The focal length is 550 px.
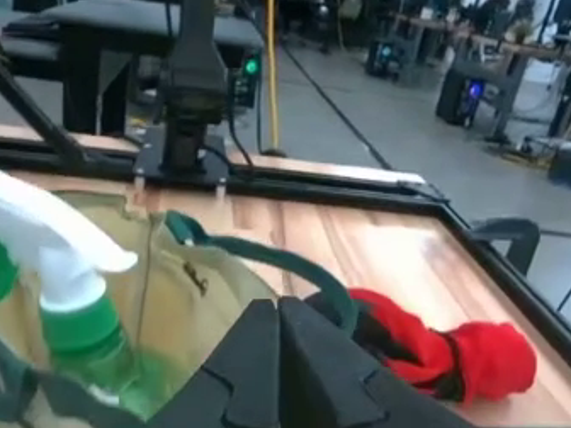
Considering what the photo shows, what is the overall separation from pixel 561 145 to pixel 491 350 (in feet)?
15.670

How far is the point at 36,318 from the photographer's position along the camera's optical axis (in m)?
0.217

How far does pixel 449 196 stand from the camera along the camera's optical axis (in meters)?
3.668

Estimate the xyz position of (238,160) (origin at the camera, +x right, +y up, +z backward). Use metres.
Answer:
(-0.076, 0.083, -0.860)

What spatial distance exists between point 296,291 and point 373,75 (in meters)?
6.133

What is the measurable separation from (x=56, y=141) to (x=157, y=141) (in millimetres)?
160

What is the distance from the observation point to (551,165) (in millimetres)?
4435

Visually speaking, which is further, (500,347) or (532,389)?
(532,389)

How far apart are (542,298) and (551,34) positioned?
17.019ft

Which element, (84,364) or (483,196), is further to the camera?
(483,196)

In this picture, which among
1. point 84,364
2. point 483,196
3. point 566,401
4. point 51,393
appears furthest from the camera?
point 483,196

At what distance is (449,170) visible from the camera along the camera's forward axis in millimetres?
4207

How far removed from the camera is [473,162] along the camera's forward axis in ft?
14.820

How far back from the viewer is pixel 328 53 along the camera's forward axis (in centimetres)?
629.3

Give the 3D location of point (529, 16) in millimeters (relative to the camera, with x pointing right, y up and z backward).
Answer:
(2166, 1776, -5235)

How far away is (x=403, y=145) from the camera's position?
465.9 cm

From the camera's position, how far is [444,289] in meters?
0.610

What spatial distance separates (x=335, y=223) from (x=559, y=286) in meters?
2.360

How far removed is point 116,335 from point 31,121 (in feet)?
1.743

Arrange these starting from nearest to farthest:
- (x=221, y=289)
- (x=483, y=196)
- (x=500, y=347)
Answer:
(x=221, y=289) < (x=500, y=347) < (x=483, y=196)

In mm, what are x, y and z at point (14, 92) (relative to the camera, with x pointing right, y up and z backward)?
(-335, 150, -647)

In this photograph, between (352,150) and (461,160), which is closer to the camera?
(352,150)

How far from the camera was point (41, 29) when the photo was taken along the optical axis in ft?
3.859
